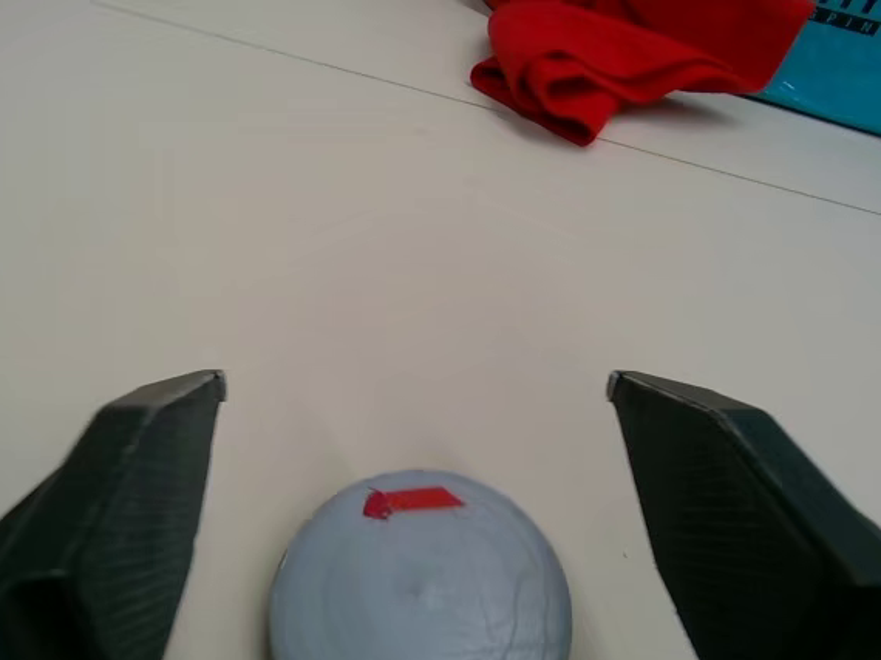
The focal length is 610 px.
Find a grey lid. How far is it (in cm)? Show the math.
Position in the image: (424, 602)
Endpoints: (269, 605), (571, 605)
Size in the image = 571 - 269 = 302 px
Real size: about 4.7 cm
Depth = focal length * real size / size in the image = 610 * 4.7 / 302 = 9.5 cm
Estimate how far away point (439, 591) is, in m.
0.090
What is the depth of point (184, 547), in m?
0.079
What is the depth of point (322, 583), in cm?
9.2
